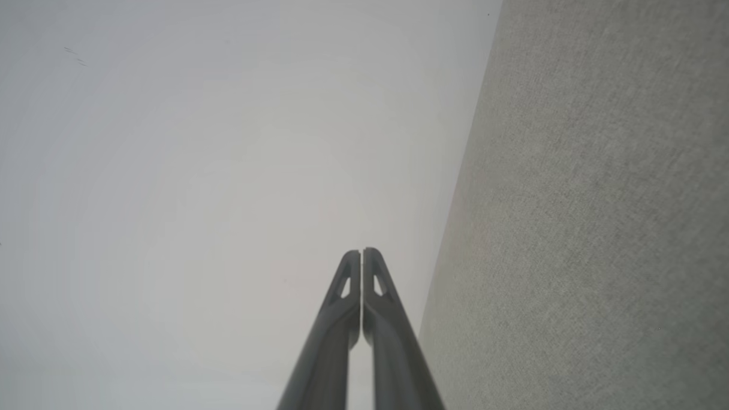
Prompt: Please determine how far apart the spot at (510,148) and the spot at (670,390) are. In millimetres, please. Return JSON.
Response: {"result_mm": 189}

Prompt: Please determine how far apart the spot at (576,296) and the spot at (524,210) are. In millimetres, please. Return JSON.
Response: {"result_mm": 74}

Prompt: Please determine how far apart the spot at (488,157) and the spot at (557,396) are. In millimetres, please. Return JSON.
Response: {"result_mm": 210}

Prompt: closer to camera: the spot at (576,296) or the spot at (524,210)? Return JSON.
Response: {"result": "spot at (576,296)"}

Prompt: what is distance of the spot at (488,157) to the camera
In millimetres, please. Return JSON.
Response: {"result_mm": 307}

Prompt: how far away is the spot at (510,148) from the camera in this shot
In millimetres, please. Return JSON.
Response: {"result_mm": 260}

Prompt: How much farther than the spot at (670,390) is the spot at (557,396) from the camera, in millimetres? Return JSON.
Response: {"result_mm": 67}

